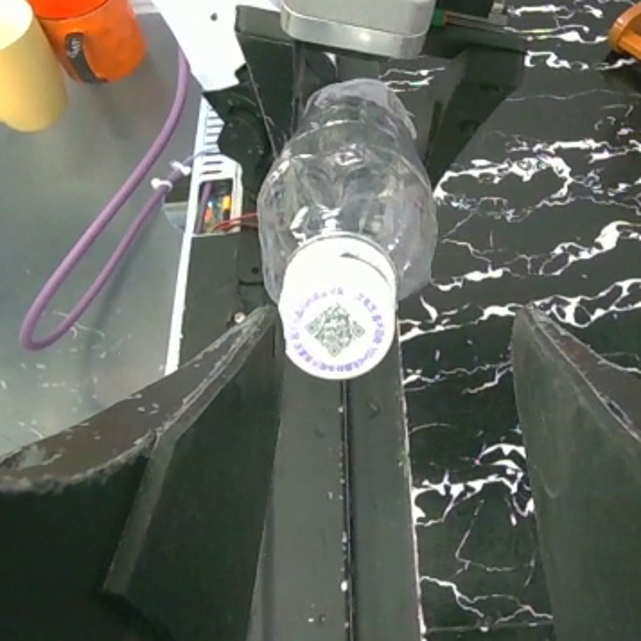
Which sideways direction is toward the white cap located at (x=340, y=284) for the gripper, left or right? left
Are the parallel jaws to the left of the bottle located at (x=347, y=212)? no
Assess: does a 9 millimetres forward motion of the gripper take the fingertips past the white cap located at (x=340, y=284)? no
